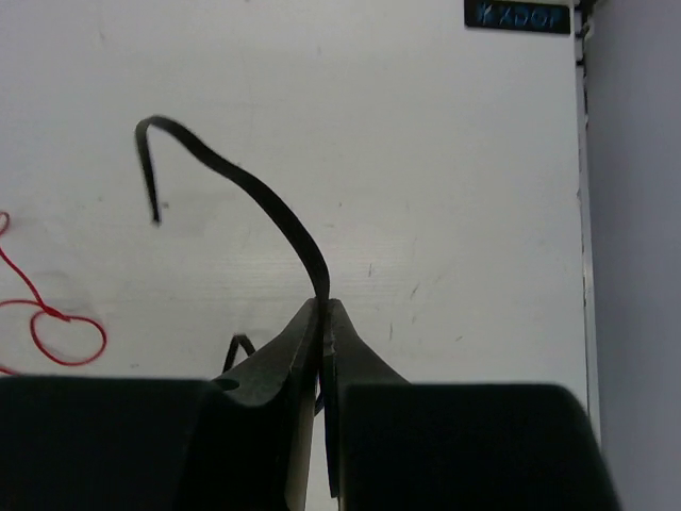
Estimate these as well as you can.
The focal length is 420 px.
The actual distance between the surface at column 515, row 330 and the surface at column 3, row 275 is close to 45.3 cm.
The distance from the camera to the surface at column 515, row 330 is 38.7 cm.
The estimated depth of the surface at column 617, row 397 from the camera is 40.4 cm.
